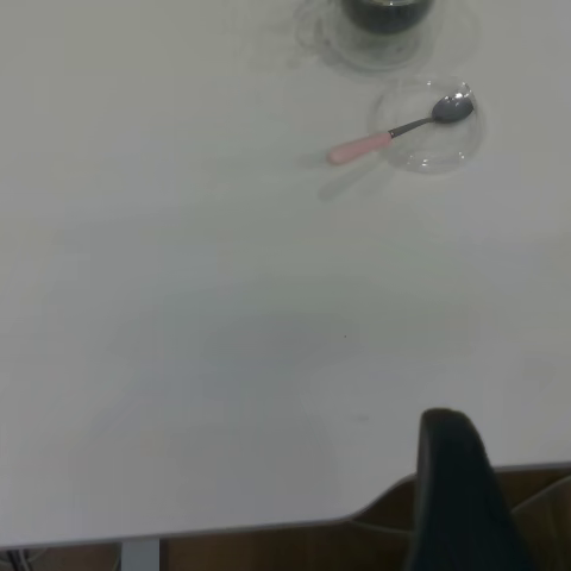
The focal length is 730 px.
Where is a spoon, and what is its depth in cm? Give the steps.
Position in the image: (455, 107)
Edge pixels: (327, 155), (471, 101)
Span in pixels = sqrt((471 - 327)^2 + (155 - 101)^2) = 154 px
Actual span ≈ 12.4 cm
Depth = focal length * actual span / span in pixels = 730 * 12.4 / 154 = 58.8 cm
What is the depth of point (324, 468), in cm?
46.0
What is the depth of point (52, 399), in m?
0.479
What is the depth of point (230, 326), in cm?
50.2
